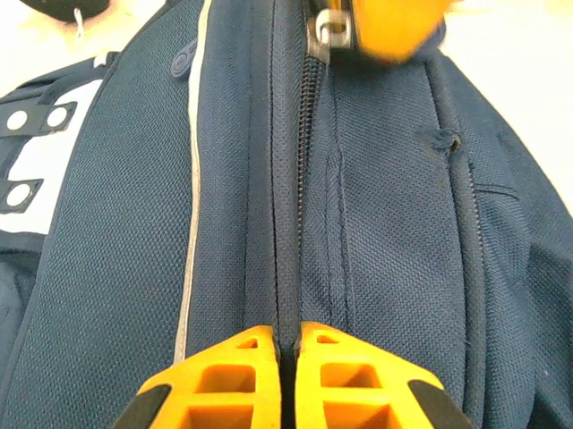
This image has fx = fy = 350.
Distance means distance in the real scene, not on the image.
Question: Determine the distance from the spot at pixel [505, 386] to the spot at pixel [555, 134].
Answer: approx 224 millimetres

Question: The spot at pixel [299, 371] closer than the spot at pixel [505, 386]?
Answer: Yes

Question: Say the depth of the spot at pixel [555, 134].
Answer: The camera is 253 millimetres from the spot at pixel [555, 134].

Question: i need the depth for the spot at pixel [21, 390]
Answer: The camera is 120 millimetres from the spot at pixel [21, 390].

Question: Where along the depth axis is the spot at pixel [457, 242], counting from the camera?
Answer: The camera is 110 millimetres from the spot at pixel [457, 242].

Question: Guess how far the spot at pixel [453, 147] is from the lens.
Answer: Roughly 117 millimetres.

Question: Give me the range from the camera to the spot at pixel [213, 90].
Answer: 125 millimetres.

